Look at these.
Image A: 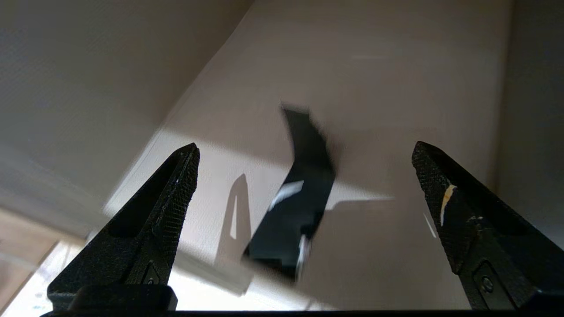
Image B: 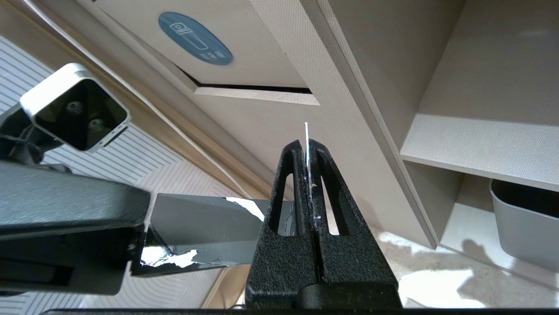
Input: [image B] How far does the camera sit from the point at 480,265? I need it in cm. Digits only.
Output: 61.6
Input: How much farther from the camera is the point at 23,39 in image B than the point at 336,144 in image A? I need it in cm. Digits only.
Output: 28.6
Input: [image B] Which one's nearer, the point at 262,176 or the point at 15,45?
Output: point at 15,45
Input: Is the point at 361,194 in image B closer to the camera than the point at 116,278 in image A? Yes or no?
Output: no
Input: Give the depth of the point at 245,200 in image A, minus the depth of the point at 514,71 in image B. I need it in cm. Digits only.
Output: -17.4
